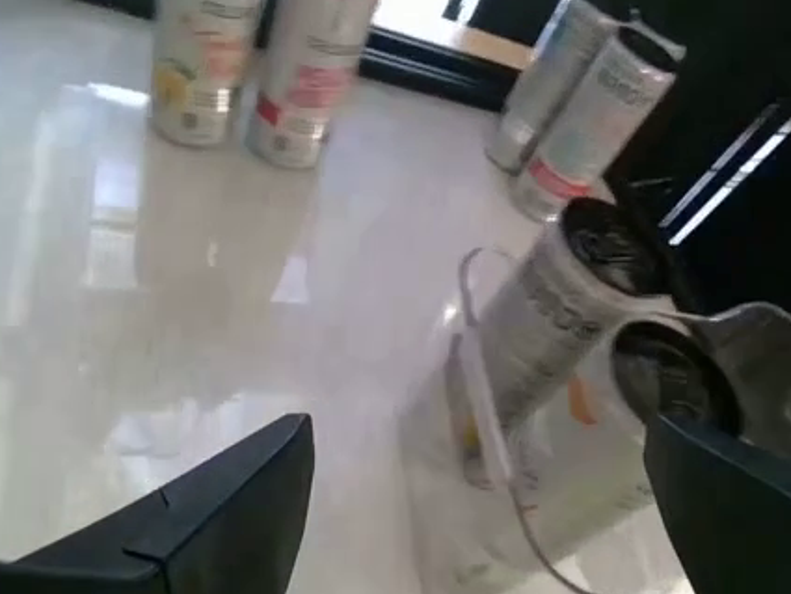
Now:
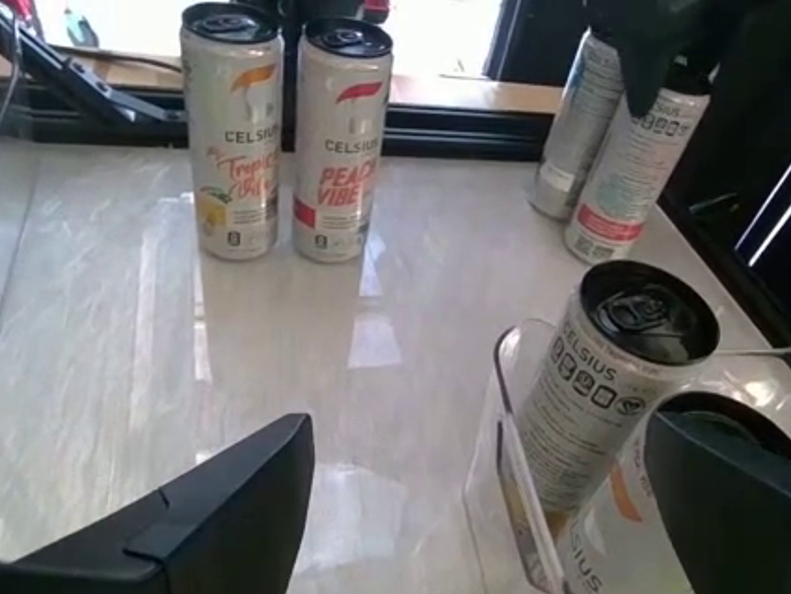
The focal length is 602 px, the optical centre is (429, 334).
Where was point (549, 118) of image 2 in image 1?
[516, 73]
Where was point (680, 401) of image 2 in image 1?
[638, 328]
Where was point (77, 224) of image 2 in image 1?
[7, 72]
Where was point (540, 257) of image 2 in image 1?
[489, 203]
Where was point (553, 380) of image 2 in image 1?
[516, 300]
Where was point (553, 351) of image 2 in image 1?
[520, 273]
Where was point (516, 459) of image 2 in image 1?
[471, 369]
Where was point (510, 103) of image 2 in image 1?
[482, 49]
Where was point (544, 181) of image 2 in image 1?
[504, 130]
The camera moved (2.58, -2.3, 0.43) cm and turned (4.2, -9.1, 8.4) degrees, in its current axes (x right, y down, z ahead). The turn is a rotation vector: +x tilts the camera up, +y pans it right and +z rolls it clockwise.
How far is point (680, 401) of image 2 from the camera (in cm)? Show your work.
Same point in image 1: (638, 328)
Lens distortion: small
Corrected for the turn = (638, 328) rotated by (-4.2, 9.1, -8.4) degrees = (752, 333)
Disparity in x = 752 − 680 = 72 px
Pixels from centre = 752 − 429 = 323 px
Depth = (focal length × move right − pixels from centre × move ahead) ÷ disparity = (602 × 2.58 − 323 × 0.43) ÷ 72 = (1553.16 − 138.89) ÷ 72 = 1414.27 ÷ 72 = 19.6 cm
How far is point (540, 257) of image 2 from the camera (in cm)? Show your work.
Same point in image 1: (489, 203)
Lens distortion: small
Corrected for the turn = (489, 203) rotated by (-4.2, 9.1, -8.4) degrees = (569, 231)
Disparity in x = 569 − 540 = 29 px
Pixels from centre = 569 − 429 = 140 px
Depth = (focal length × move right − pixels from centre × move ahead) ÷ disparity = (602 × 2.58 − 140 × 0.43) ÷ 29 = (1553.16 − 60.2) ÷ 29 = 1492.96 ÷ 29 = 51.5 cm
